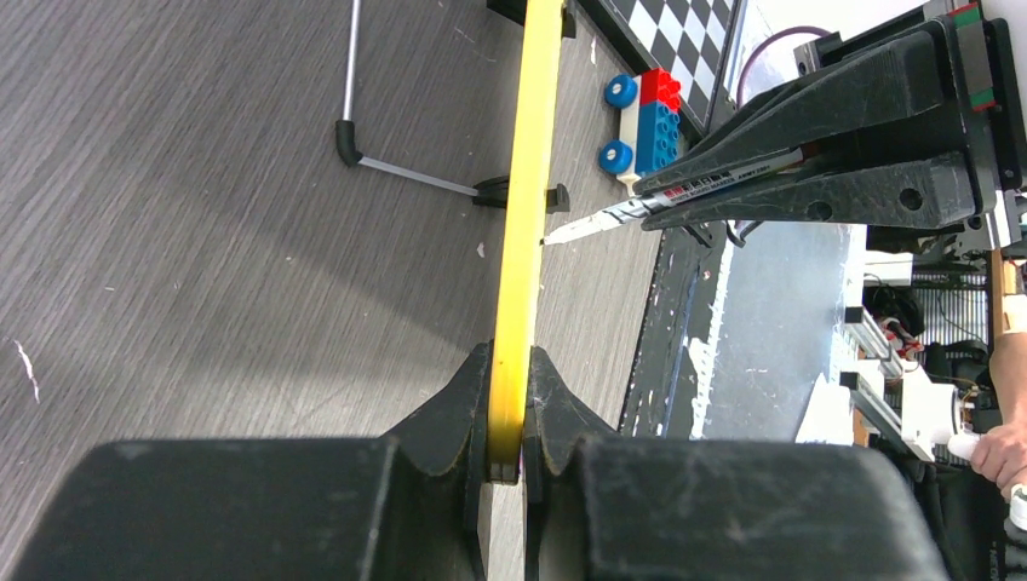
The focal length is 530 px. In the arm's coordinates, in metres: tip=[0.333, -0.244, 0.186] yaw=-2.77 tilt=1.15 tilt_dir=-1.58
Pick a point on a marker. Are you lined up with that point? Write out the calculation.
Marker: pixel (636, 208)
Going straight down, the gripper lands at: (305, 362)
Offset right in the picture ≈ 0.101 m
Offset up in the picture ≈ 0.070 m
Picture right, in the arm's axes = (cos(yaw), sin(yaw)) = (cos(-2.77), sin(-2.77)) = (-0.932, -0.363)
Picture up, in the arm's axes = (-sin(yaw), cos(yaw)) = (0.363, -0.932)
Move = offset right × picture right + offset up × picture up = 0.101 × (-0.932, -0.363) + 0.070 × (0.363, -0.932) = (-0.069, -0.102) m
Target = tip + move = (0.333, -0.244) + (-0.069, -0.102) = (0.264, -0.346) m
Length of the move = √((-0.069)² + (-0.102)²) = 0.123 m
Lined up (within 0.02 m)? 0.123 ≥ 0.02, so no
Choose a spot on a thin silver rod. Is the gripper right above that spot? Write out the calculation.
Thin silver rod: pixel (368, 162)
Going straight down, the gripper lands at: (305, 362)
Offset right in the picture ≈ 0.029 m
Offset up in the picture ≈ 0.118 m
Picture right, in the arm's axes = (cos(yaw), sin(yaw)) = (cos(-2.77), sin(-2.77)) = (-0.932, -0.363)
Picture up, in the arm's axes = (-sin(yaw), cos(yaw)) = (0.363, -0.932)
Move = offset right × picture right + offset up × picture up = 0.029 × (-0.932, -0.363) + 0.118 × (0.363, -0.932) = (0.016, -0.121) m
Target = tip + move = (0.333, -0.244) + (0.016, -0.121) = (0.349, -0.365) m
Length of the move = √(0.016² + (-0.121)²) = 0.122 m
Lined up (within 0.02 m)? 0.122 ≥ 0.02, so no
